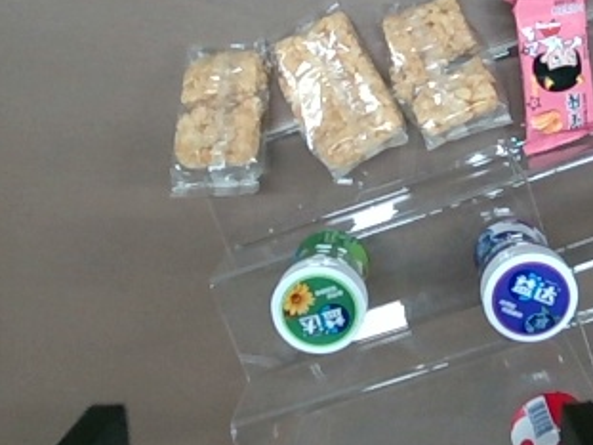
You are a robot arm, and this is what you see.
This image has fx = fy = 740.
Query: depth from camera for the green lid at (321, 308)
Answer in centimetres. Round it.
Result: 44 cm
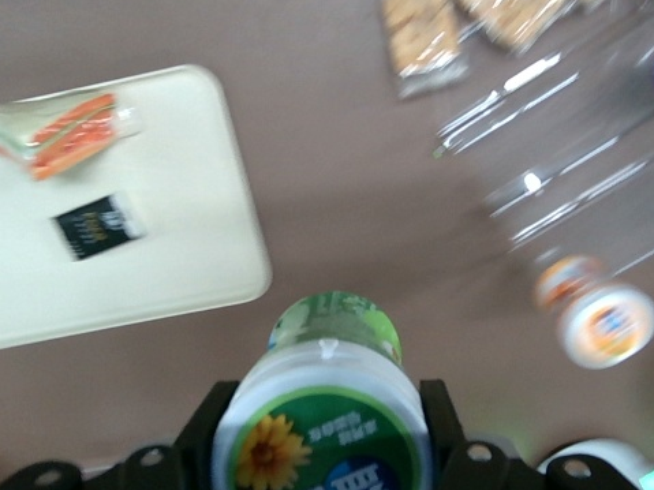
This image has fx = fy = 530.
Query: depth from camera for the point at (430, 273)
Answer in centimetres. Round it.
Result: 60 cm
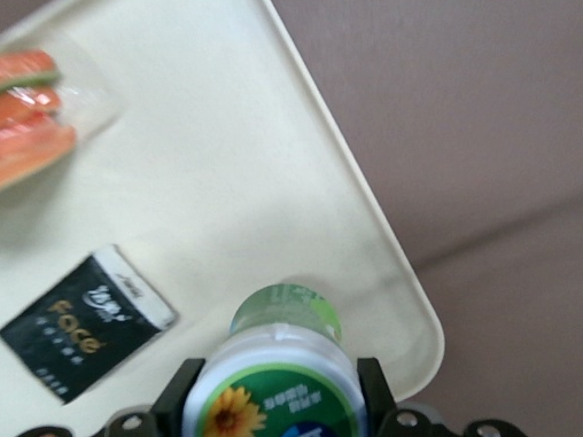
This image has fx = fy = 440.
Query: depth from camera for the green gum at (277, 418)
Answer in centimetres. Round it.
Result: 12 cm
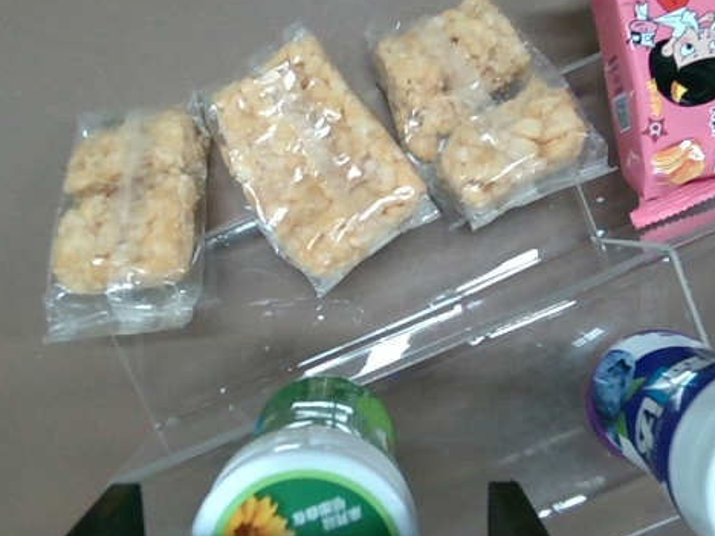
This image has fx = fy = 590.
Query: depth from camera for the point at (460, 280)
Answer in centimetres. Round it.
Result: 30 cm
